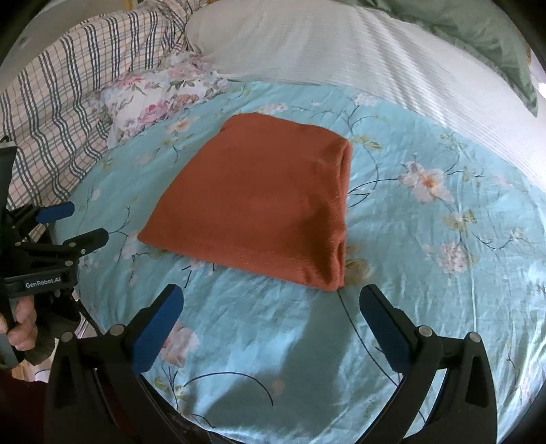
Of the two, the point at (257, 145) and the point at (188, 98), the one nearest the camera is the point at (257, 145).
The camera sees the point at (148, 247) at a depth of twenty-four centimetres.
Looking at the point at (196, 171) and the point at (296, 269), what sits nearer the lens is the point at (296, 269).
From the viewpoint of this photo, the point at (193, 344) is seventeen centimetres away.
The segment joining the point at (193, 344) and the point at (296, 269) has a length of thirteen centimetres.
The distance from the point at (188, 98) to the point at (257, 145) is forty-two centimetres.
